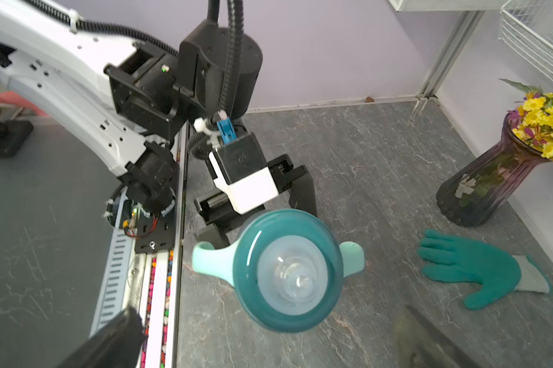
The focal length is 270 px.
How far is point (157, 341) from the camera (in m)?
0.43
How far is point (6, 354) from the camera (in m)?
0.41
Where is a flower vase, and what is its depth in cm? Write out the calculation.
Position in the image: (470, 195)
Opposite edges: (446, 216), (523, 142)
Apparent size = sqrt((523 - 446)^2 + (216 - 142)^2) = 107 px
True size ≈ 19.6 cm
Distance = focal length * true size / apparent size = 270 * 19.6 / 107 = 49.5 cm
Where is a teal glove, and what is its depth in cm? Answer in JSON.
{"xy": [467, 261], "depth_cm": 49.6}
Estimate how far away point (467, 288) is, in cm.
48.3
